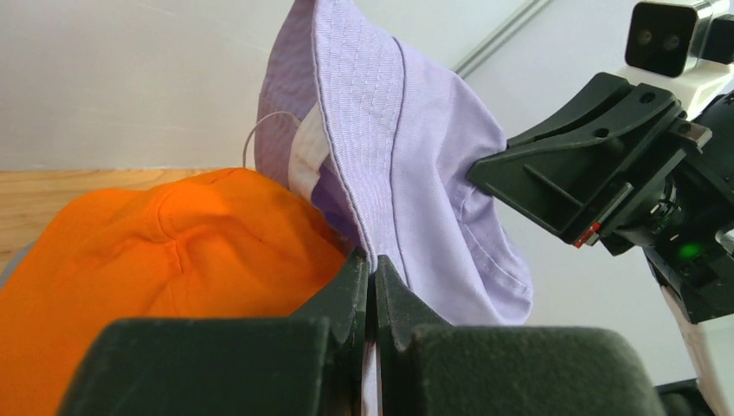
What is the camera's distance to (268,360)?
0.032 metres

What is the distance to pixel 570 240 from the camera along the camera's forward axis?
0.233m

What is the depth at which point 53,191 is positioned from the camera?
1.339 ft

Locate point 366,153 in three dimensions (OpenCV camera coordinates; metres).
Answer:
(-0.003, -0.024, 0.154)

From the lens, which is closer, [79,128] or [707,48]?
[707,48]

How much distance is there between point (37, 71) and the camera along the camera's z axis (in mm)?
319

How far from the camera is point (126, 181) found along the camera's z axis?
48.2 cm

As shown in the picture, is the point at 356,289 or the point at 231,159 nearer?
the point at 356,289

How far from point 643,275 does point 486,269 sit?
72.0cm

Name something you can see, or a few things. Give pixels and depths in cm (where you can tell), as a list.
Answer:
- orange hat (165,251)
- lavender hat (407,165): 17.1 cm

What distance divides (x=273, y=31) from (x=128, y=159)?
251 millimetres

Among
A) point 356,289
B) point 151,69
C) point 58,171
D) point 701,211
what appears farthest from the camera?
point 58,171

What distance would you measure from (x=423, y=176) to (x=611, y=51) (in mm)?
766

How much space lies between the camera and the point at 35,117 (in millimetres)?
355

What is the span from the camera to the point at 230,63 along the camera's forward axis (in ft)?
1.455

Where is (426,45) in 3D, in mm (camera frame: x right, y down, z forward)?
(97, -306, 687)

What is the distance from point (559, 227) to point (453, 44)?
618 mm

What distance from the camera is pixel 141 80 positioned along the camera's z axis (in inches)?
15.29
